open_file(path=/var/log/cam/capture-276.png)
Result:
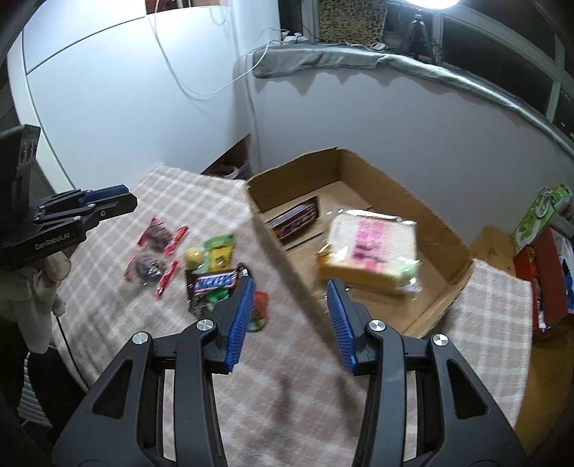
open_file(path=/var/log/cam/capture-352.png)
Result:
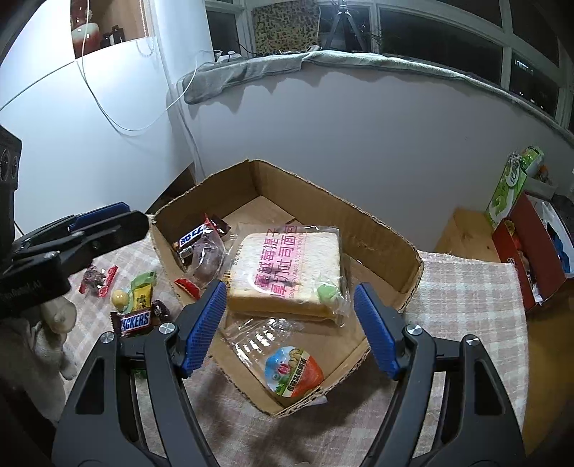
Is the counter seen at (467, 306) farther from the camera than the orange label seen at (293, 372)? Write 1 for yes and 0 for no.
1
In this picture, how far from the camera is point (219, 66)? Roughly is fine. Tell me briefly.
The depth at point (219, 66) is 516 millimeters.
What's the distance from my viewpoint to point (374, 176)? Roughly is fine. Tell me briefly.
The camera sees point (374, 176) at a depth of 620 millimeters.
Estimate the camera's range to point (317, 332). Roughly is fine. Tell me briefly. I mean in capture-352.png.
The distance between the lens and point (317, 332) is 180 millimeters.
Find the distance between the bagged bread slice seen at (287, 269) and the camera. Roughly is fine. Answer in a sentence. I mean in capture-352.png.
From where the picture was taken, the bagged bread slice seen at (287, 269) is about 189 millimeters away.
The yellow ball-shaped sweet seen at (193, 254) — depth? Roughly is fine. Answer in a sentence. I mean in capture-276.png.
The yellow ball-shaped sweet seen at (193, 254) appears at a camera distance of 265 millimeters.
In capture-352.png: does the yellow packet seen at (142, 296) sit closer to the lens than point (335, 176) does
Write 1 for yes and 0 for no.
1
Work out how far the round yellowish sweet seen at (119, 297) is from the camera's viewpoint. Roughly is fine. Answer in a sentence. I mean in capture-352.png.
From the lens, the round yellowish sweet seen at (119, 297) is about 209 millimeters away.
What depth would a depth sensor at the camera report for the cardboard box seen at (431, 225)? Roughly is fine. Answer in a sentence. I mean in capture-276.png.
The z-distance from the camera to the cardboard box seen at (431, 225) is 224 millimeters.
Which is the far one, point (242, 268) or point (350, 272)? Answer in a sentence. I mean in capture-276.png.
Of point (242, 268) and point (350, 272), the camera is farther from point (242, 268).
